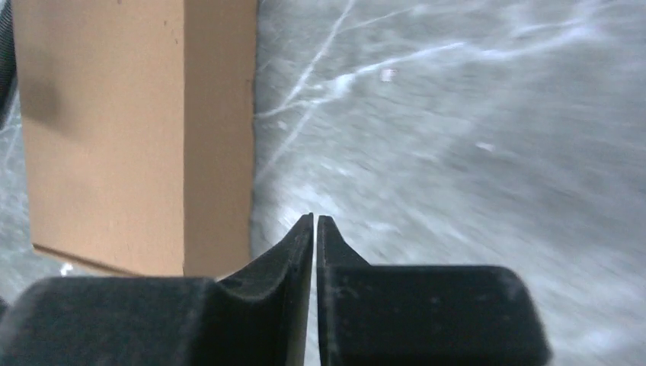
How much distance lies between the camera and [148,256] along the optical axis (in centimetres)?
23.5

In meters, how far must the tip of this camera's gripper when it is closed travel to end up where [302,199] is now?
0.106

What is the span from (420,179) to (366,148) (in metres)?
0.043

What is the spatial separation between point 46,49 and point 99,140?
90 millimetres

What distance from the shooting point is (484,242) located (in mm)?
209

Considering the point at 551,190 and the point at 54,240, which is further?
the point at 54,240

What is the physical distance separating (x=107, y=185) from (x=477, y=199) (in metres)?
0.262

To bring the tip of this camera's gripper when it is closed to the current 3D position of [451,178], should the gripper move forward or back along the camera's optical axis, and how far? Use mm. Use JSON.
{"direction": "forward", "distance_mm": 63}

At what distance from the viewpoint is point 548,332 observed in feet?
0.659

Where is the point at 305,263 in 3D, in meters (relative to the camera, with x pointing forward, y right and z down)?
(0.088, -0.006, 0.022)

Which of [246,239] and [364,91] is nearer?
[364,91]

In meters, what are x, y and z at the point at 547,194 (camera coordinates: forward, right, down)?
(0.193, 0.129, 0.008)

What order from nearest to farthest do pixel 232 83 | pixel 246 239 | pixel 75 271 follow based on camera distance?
pixel 232 83, pixel 246 239, pixel 75 271

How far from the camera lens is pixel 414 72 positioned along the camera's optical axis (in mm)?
213

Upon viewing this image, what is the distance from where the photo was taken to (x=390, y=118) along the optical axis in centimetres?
22.3

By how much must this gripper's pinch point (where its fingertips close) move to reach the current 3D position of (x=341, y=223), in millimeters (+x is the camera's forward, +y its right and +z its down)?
(95, 15, 12)

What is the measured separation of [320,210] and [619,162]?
18.3 centimetres

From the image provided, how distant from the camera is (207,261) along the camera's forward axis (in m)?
0.238

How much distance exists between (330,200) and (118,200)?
0.157 metres

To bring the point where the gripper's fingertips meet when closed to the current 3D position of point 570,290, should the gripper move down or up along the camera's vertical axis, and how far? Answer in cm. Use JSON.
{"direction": "down", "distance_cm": 4.6}

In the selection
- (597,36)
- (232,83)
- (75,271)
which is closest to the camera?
(597,36)

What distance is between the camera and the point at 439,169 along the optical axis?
21.5 cm

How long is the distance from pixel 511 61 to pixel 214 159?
0.655 feet

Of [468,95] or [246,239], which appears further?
[246,239]

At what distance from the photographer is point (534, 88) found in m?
0.190

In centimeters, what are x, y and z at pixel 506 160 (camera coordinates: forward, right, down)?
(19.9, 10.8, -1.3)

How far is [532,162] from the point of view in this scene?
0.638ft
